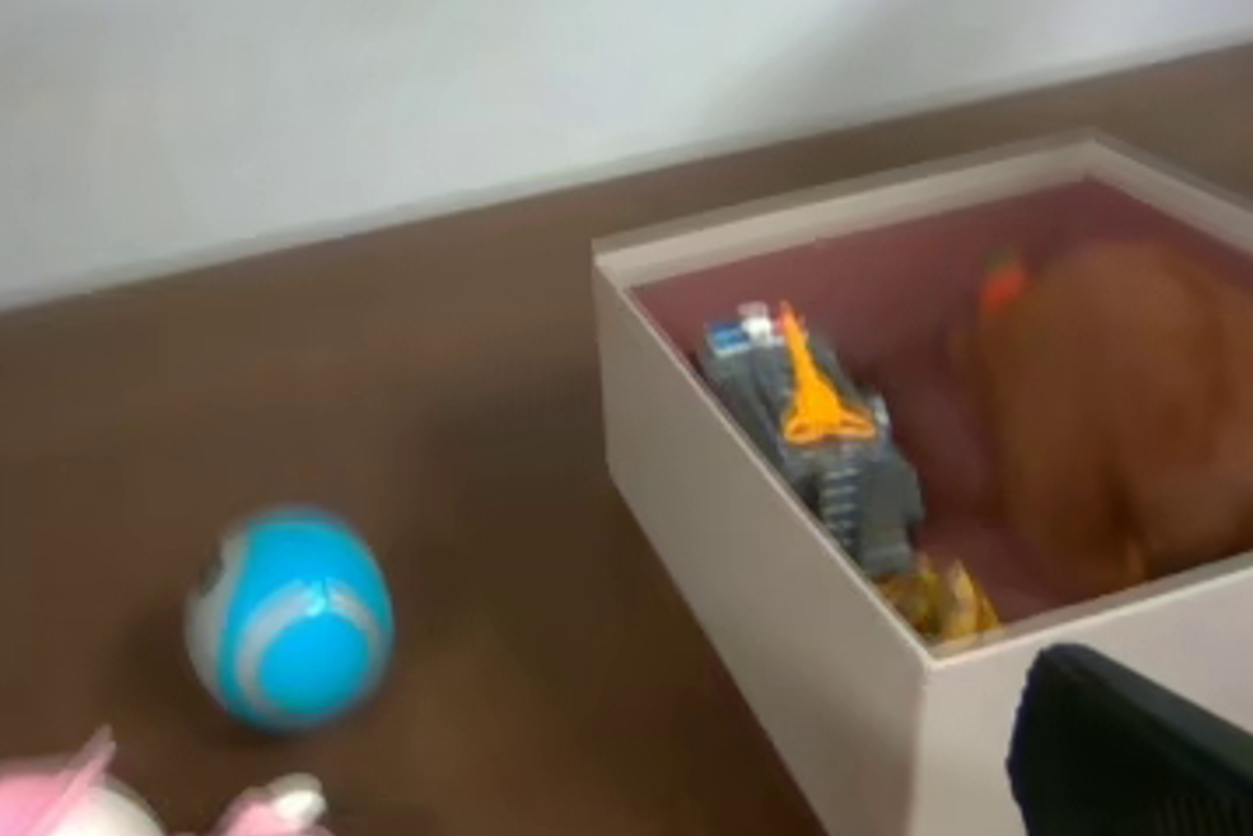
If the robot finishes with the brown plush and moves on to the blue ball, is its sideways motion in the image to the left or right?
left
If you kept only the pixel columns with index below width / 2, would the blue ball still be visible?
yes
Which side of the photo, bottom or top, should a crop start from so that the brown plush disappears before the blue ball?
top
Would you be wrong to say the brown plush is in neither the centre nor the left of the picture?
no
